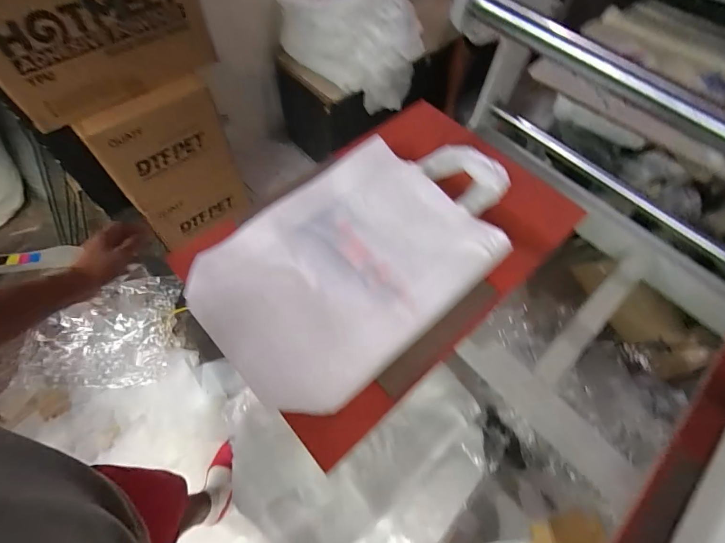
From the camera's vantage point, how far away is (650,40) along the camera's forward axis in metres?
1.119

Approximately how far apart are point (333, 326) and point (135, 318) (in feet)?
3.930

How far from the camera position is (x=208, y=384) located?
4.320 ft

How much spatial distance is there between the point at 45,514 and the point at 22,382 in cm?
136.1

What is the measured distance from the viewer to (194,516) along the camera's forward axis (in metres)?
1.063

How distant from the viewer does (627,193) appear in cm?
74.0

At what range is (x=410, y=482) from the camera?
664 millimetres

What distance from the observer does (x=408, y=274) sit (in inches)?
21.81

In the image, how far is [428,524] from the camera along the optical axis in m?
0.693

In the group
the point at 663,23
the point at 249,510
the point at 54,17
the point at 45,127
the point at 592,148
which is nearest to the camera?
the point at 249,510

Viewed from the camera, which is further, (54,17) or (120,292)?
(120,292)

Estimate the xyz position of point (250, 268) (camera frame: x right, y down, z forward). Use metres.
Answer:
(-0.164, -0.005, 0.536)

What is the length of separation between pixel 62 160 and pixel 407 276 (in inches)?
54.06

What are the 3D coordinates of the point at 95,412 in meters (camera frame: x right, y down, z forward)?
(-0.933, 0.491, 1.296)

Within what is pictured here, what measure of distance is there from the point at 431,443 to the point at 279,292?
42.1cm

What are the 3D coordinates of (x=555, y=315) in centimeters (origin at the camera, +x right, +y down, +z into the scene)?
(51.7, 11.5, 98.1)

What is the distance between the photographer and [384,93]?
1.425 meters

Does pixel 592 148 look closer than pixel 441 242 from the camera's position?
No

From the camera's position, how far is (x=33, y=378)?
4.255 ft

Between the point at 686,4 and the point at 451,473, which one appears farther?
the point at 686,4

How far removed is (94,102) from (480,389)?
1.283 m

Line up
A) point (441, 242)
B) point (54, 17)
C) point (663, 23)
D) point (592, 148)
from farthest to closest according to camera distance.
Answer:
point (592, 148)
point (663, 23)
point (54, 17)
point (441, 242)

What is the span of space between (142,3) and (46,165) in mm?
819
